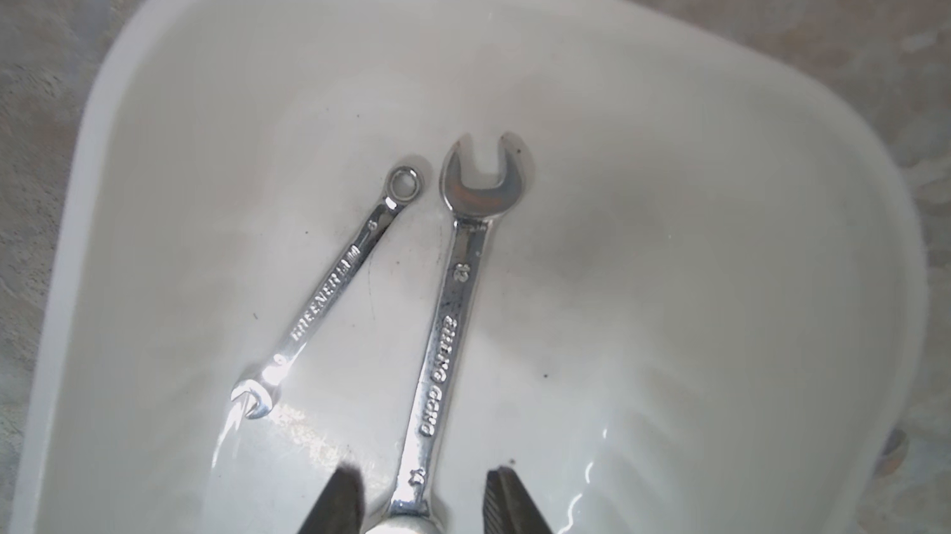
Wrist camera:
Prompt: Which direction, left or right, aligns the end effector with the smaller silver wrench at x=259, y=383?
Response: left

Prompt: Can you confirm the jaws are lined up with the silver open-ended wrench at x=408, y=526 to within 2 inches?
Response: No.

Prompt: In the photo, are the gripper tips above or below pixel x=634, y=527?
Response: Above.

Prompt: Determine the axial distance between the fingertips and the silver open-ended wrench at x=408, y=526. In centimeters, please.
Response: 3.4

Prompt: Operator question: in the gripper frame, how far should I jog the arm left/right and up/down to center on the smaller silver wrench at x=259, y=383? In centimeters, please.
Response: 5.9 to the left and 2.2 down

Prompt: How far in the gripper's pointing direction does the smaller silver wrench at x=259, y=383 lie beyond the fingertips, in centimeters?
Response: 4.9

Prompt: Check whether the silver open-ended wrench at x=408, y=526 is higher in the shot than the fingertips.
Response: No.

